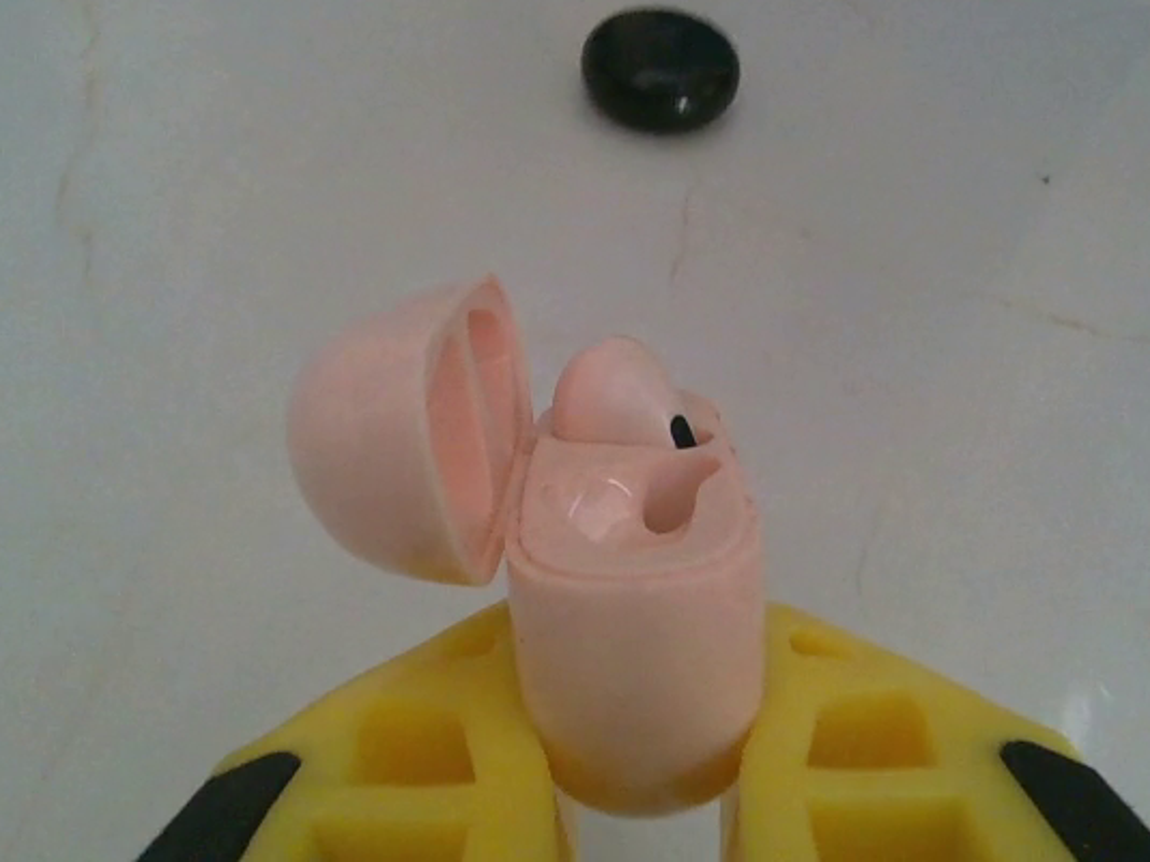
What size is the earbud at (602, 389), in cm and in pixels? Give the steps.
Actual span: about 1.2 cm
Endpoints: (558, 387), (678, 394)
Apparent span = sqrt((678 - 558)^2 + (394 - 387)^2) = 120 px
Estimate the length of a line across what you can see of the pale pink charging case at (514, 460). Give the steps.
Actual span: about 4.5 cm
Endpoints: (382, 315), (752, 723)
Apparent span = sqrt((752 - 382)^2 + (723 - 315)^2) = 551 px
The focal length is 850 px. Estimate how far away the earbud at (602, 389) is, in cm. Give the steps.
Depth = focal length * actual span / apparent span = 850 * 1.2 / 120 = 8.5 cm
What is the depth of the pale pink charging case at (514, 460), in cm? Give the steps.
Depth = focal length * actual span / apparent span = 850 * 4.5 / 551 = 6.9 cm
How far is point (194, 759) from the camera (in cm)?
14.3
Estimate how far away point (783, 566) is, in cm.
17.7
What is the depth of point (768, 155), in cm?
25.9
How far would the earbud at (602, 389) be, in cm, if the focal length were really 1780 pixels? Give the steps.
Depth = focal length * actual span / apparent span = 1780 * 1.2 / 120 = 17.8 cm
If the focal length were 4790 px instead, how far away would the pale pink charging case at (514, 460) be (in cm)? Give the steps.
Depth = focal length * actual span / apparent span = 4790 * 4.5 / 551 = 39.1 cm
